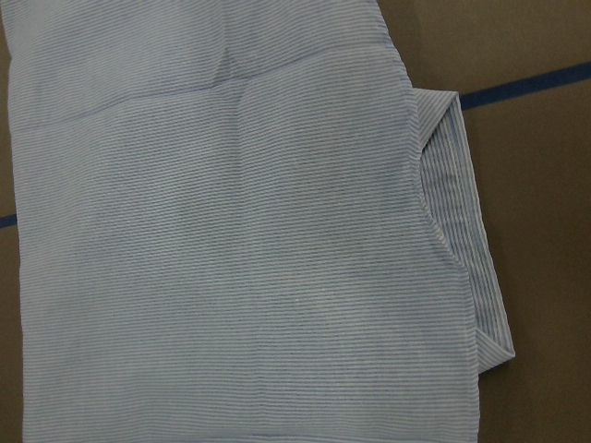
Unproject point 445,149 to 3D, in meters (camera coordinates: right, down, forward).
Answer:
(0.094, -0.044, 0.269)

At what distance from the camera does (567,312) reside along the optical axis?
0.249 metres

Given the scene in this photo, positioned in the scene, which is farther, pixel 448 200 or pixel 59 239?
pixel 59 239

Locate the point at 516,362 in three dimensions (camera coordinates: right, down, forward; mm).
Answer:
(133, 86, 258)

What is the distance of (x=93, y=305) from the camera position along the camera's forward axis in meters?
0.345

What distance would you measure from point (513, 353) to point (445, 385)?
0.142ft

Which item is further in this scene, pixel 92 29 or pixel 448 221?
pixel 92 29

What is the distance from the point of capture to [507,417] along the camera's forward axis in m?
0.258

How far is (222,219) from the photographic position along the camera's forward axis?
31.1 cm

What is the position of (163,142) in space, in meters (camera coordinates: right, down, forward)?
(-0.103, -0.060, 0.332)

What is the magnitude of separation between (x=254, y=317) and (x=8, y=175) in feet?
0.913

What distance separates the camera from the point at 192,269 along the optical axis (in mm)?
319

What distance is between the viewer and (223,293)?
0.309 m

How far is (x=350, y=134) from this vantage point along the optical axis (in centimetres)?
28.4

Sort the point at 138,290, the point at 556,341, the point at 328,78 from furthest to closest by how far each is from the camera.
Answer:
the point at 138,290, the point at 328,78, the point at 556,341

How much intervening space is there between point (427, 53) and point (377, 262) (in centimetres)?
14.0

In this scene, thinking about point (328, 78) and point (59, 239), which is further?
point (59, 239)

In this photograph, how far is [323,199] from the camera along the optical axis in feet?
0.939

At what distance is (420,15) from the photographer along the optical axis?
0.280 metres

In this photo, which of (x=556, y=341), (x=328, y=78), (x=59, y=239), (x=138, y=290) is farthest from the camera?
(x=59, y=239)

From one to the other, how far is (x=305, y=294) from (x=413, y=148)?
0.117 meters

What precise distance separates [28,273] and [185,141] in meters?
0.189

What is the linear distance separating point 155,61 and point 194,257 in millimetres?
158
